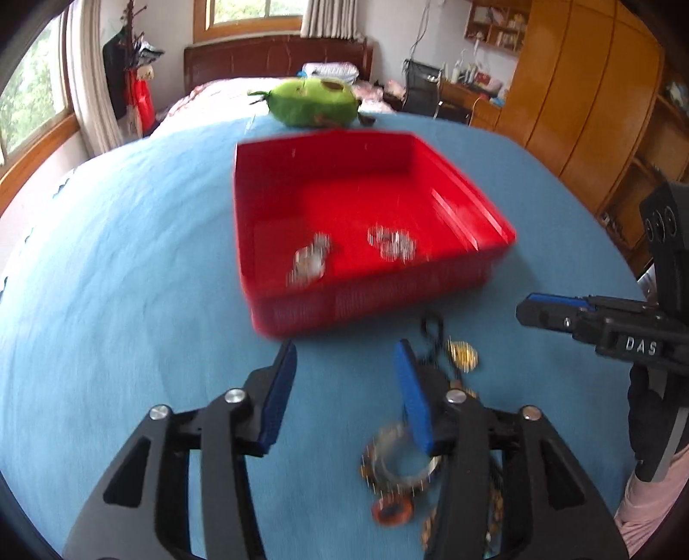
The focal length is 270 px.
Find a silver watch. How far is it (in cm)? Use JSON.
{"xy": [312, 258], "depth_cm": 24.6}
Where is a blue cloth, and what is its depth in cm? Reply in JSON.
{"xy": [129, 258], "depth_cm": 22.7}
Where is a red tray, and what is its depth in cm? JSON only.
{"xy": [473, 207], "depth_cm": 26.9}
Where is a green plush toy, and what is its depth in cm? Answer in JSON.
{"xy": [312, 101], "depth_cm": 39.9}
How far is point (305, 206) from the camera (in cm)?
30.1
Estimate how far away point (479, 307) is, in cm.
24.1
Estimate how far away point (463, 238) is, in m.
0.294
